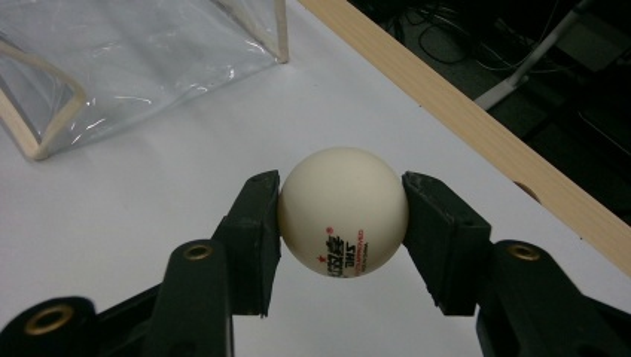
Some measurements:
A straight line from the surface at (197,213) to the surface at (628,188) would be 1659 mm long.
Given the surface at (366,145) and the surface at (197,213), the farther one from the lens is the surface at (366,145).
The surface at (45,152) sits 241 mm from the camera.
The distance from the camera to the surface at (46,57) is 300 mm.
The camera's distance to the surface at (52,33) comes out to 316 mm.
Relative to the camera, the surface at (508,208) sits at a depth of 304 mm.
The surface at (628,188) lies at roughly 1257 mm from the camera.
